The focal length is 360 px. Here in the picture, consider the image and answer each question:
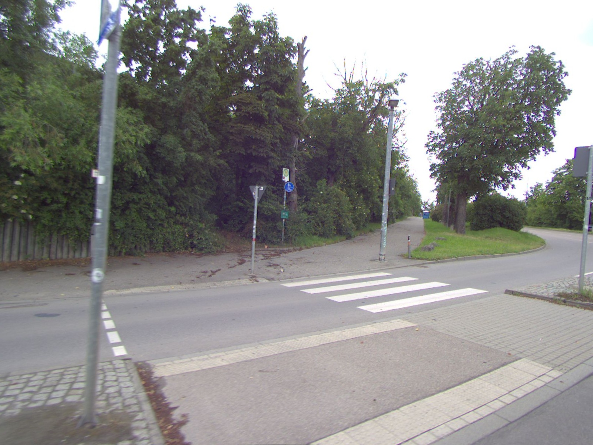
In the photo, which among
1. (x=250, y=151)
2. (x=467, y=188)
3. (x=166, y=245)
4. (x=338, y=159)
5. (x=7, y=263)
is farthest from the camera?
(x=467, y=188)

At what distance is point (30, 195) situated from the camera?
9.39m

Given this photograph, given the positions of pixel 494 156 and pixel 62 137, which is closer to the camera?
pixel 62 137

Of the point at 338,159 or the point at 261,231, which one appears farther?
the point at 338,159

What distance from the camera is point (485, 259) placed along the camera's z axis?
15.1 meters

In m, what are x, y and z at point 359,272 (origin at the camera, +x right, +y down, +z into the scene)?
(1.86, 1.41, 10.86)

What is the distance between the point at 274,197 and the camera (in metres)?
19.0

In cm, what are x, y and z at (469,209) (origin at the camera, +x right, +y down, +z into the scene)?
(2121, -152, 4594)

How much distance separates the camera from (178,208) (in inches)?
540

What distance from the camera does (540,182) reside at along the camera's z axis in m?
64.3

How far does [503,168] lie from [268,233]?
798 inches

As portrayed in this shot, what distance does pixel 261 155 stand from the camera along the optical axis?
47.3 ft

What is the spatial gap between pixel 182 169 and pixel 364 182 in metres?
17.5

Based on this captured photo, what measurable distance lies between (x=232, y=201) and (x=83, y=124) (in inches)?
283

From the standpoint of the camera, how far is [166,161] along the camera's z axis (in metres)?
12.5

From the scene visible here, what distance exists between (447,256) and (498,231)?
16.4 metres

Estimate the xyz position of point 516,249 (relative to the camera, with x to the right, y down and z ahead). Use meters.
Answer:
(12.16, 1.43, 20.73)

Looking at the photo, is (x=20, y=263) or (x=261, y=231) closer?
(x=20, y=263)

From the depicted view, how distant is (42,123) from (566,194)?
71.9 meters

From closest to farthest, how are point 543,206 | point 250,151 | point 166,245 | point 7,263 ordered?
point 7,263, point 166,245, point 250,151, point 543,206

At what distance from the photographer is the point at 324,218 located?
1995 cm

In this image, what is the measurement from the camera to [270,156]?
46.5 feet

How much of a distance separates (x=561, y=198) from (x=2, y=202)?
7474cm
